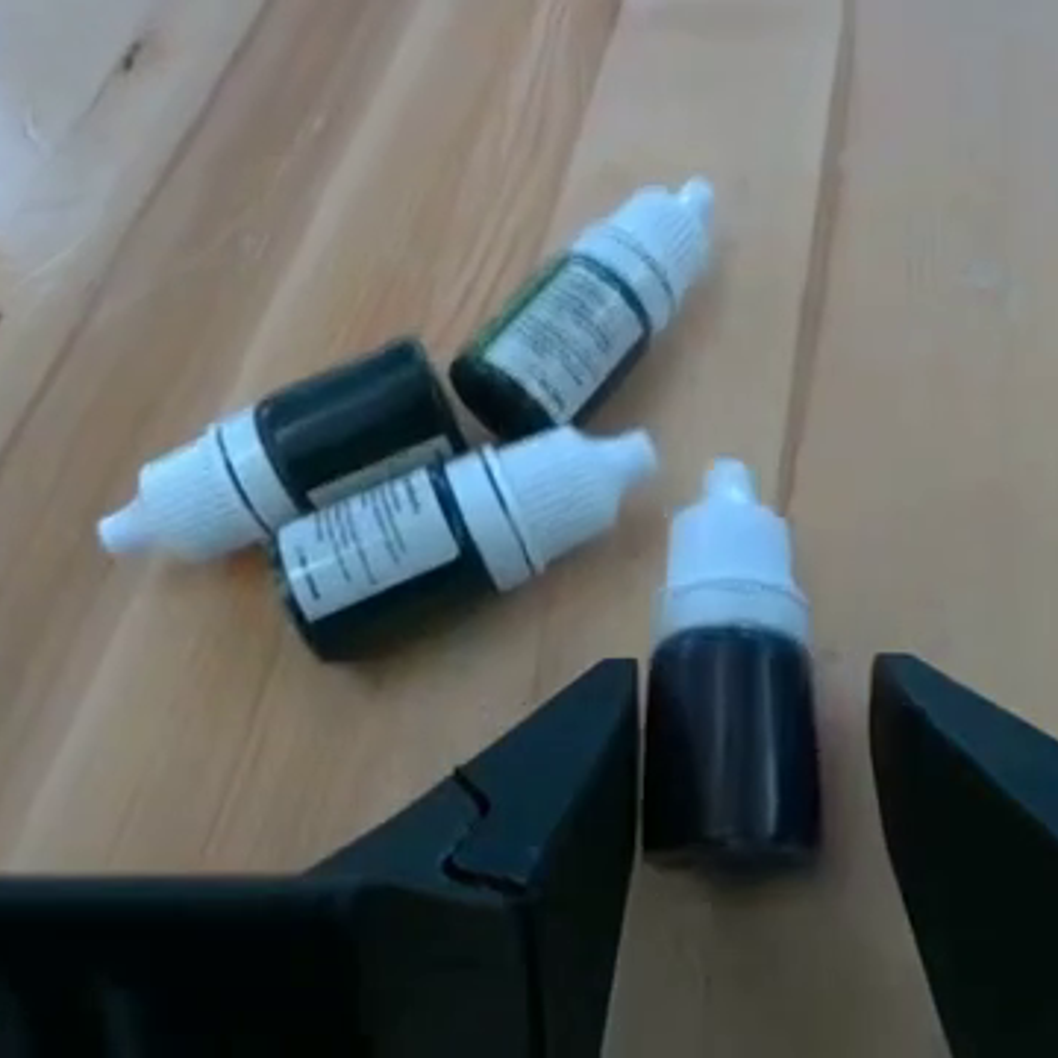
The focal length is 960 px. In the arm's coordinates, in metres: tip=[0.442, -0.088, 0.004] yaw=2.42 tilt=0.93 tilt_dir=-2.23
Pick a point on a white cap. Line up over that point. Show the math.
White cap: at (730, 586)
Where the gripper would land: (761, 705)
Error right in the picture ≈ -0.003 m
Error up in the picture ≈ 0.009 m
Picture right, in the arm's axes = (cos(yaw), sin(yaw)) = (cos(2.42), sin(2.42)) = (-0.751, 0.661)
Picture up, in the arm's axes = (-sin(yaw), cos(yaw)) = (-0.661, -0.751)
Move = error right × picture right + error up × picture up = -0.003 × (-0.751, 0.661) + 0.009 × (-0.661, -0.751) = (-0.004, -0.009) m
New position = tip + move = (0.442, -0.088) + (-0.004, -0.009) = (0.438, -0.097) m
Length of the move = √((-0.004)² + (-0.009)²) = 0.010 m
Lined up before moving (within 0.02 m)? 0.010 < 0.02, so yes
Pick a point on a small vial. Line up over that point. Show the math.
Small vial: at (545, 362)
Where the gripper would land: (761, 705)
Error right in the picture ≈ -0.025 m
Error up in the picture ≈ 0.042 m
Picture right, in the arm's axes = (cos(yaw), sin(yaw)) = (cos(2.42), sin(2.42)) = (-0.751, 0.661)
Picture up, in the arm's axes = (-sin(yaw), cos(yaw)) = (-0.661, -0.751)
Move = error right × picture right + error up × picture up = -0.025 × (-0.751, 0.661) + 0.042 × (-0.661, -0.751) = (-0.009, -0.048) m
New position = tip + move = (0.442, -0.088) + (-0.009, -0.048) = (0.433, -0.136) m
Length of the move = √((-0.009)² + (-0.048)²) = 0.049 m
Lined up before moving (within 0.02 m)? 0.049 ≥ 0.02, so no
